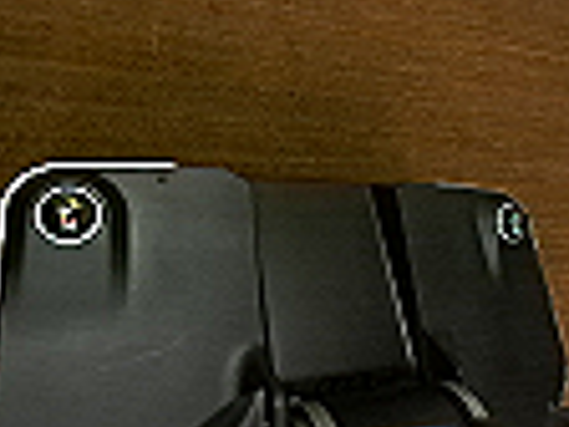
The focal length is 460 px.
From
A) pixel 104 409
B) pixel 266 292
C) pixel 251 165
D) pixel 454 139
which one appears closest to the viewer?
pixel 104 409

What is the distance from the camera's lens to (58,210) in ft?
1.438

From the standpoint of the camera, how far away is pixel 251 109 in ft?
2.631

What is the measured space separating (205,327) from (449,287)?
301 millimetres

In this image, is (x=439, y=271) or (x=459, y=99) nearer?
(x=439, y=271)

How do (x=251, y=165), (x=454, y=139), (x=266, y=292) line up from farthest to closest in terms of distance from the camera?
(x=454, y=139) > (x=251, y=165) > (x=266, y=292)

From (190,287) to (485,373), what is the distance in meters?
0.367

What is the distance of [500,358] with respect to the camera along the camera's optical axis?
1.828 ft

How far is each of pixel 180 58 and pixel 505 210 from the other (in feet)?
1.898

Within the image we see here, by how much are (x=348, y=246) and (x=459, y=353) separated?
0.186m

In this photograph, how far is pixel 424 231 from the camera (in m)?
0.576

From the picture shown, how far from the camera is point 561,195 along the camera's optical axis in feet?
3.126

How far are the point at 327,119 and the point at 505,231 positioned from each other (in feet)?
1.174

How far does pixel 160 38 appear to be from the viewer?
2.728 ft

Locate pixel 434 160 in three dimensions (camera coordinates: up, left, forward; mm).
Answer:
(93, -260, 780)

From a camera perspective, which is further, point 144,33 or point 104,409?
point 144,33

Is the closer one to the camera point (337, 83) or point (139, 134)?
point (139, 134)

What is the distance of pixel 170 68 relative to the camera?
2.618 feet

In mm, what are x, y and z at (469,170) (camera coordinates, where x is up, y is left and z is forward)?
(77, -329, 792)

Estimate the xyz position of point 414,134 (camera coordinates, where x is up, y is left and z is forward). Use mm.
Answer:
(146, -241, 838)

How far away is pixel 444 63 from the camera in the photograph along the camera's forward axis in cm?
93.5

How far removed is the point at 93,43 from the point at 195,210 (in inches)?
18.80

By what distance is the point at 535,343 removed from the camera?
58.8 centimetres
